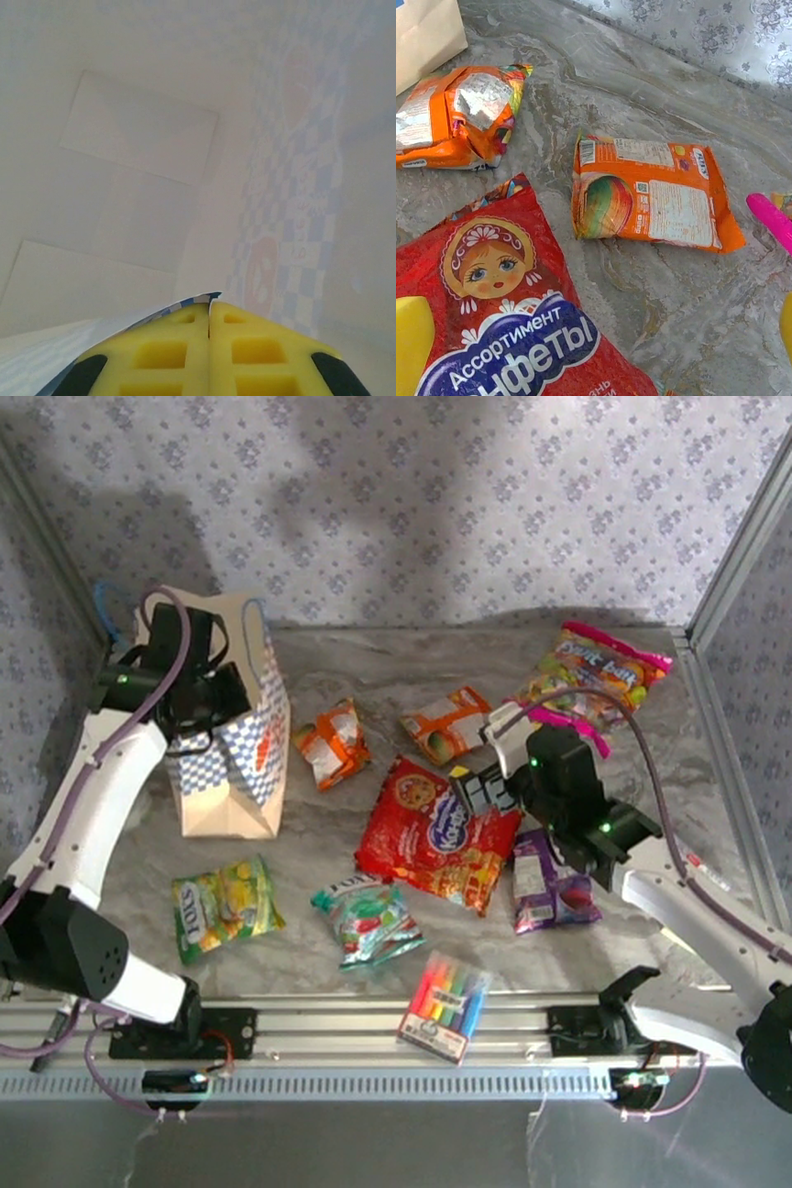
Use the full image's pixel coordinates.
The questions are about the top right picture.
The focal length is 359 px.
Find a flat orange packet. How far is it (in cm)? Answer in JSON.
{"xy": [643, 203], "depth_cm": 32.5}
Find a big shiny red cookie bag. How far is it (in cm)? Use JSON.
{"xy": [492, 304], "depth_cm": 23.7}
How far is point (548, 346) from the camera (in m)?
0.232
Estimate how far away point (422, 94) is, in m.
0.355
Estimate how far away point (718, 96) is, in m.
0.482
